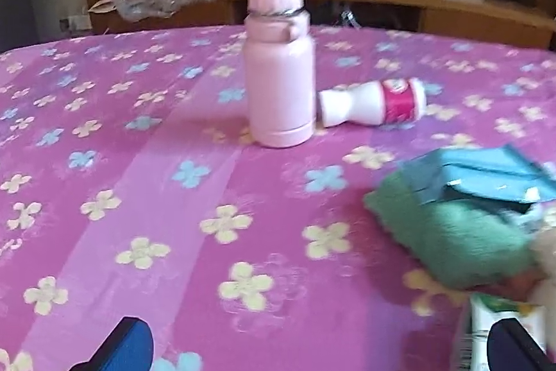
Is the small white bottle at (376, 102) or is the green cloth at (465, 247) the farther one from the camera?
small white bottle
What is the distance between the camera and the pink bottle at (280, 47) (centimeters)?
32
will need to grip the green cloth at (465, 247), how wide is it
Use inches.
2
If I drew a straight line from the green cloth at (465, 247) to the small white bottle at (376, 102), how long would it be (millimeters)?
210
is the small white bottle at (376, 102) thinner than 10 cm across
yes
